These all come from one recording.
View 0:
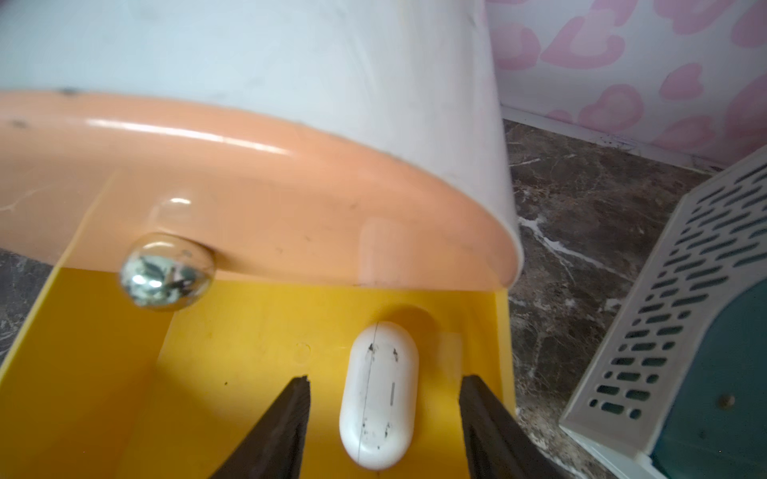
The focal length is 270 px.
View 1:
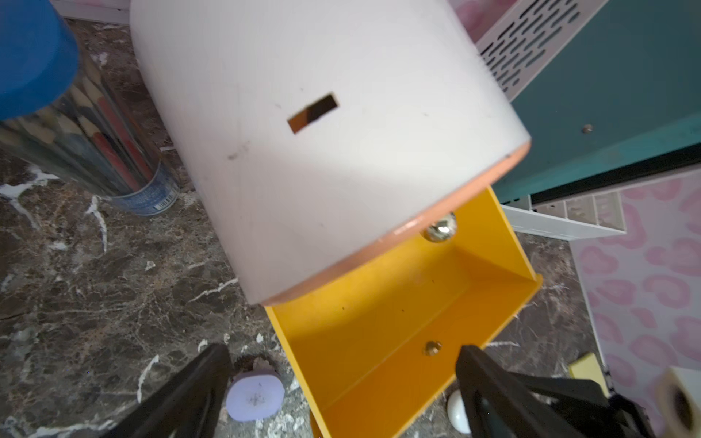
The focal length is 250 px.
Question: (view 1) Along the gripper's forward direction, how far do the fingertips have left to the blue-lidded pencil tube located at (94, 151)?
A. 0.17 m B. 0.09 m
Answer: B

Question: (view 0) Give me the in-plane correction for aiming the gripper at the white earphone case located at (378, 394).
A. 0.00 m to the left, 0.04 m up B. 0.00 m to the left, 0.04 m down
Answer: B

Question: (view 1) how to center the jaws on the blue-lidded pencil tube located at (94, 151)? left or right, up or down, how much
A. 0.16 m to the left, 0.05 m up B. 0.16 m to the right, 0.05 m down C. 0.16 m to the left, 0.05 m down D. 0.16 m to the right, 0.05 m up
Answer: A

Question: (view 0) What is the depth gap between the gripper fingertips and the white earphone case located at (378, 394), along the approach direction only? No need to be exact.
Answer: 0.03 m

